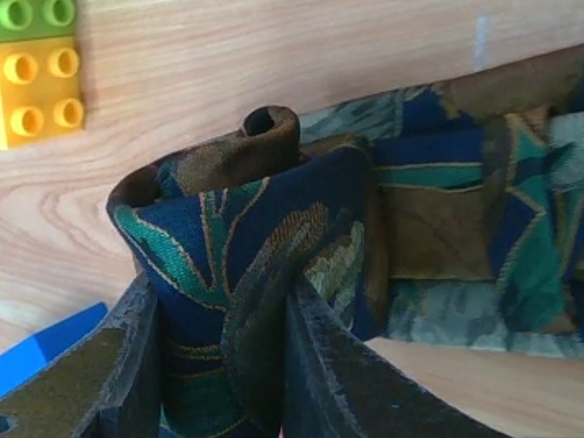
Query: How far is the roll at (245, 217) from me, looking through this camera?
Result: About 11.7 centimetres
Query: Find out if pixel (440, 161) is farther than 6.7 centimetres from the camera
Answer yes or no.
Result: Yes
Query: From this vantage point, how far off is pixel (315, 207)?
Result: About 12.8 centimetres
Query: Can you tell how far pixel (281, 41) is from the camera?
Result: About 18.2 centimetres
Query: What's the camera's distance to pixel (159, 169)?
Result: About 13.4 centimetres
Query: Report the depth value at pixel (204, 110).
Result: About 20.2 centimetres
